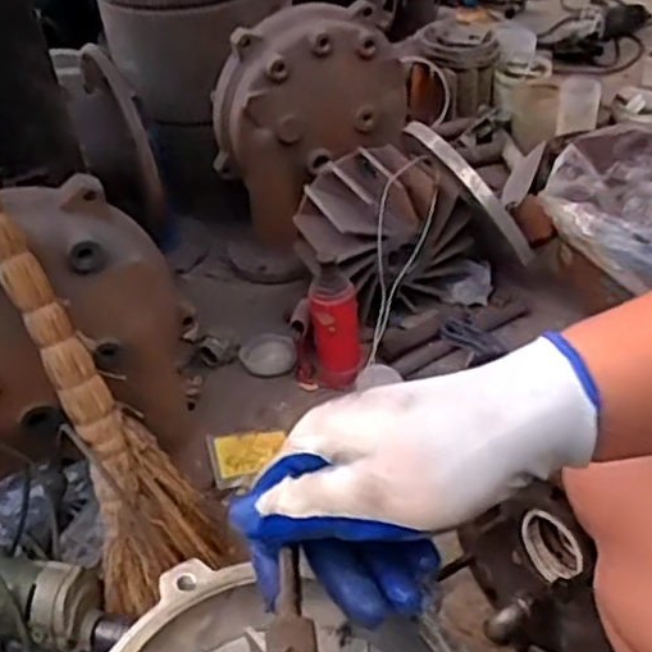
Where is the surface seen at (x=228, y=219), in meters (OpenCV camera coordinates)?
(-0.169, -0.184, 1.477)

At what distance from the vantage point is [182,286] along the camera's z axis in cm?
139.5

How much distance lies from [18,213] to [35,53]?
171 mm

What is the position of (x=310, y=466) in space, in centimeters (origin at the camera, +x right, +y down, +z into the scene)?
(-0.7, 6.4, 37.9)

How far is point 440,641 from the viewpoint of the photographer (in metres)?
0.40

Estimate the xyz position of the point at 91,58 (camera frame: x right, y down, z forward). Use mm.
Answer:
(-286, -326, 1047)

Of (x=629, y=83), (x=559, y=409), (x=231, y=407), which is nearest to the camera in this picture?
(x=559, y=409)

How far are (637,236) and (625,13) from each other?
1.14 m

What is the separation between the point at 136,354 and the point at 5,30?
0.36 metres

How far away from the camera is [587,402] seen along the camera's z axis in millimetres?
351

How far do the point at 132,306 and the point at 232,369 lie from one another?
31.7 centimetres

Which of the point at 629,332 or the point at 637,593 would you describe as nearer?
the point at 629,332

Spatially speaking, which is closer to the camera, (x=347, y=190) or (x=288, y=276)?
(x=347, y=190)

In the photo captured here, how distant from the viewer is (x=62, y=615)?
31.51 inches

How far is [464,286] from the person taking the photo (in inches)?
50.99

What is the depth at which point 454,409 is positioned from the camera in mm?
358

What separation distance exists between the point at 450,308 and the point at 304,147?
1.100 feet

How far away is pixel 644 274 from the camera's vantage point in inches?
43.26

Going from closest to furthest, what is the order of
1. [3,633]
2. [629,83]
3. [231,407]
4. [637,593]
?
1. [637,593]
2. [3,633]
3. [231,407]
4. [629,83]

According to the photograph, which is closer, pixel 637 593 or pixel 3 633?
pixel 637 593

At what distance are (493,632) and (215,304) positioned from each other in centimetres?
76.0

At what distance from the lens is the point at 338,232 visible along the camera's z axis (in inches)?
45.58

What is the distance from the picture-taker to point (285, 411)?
45.29 inches
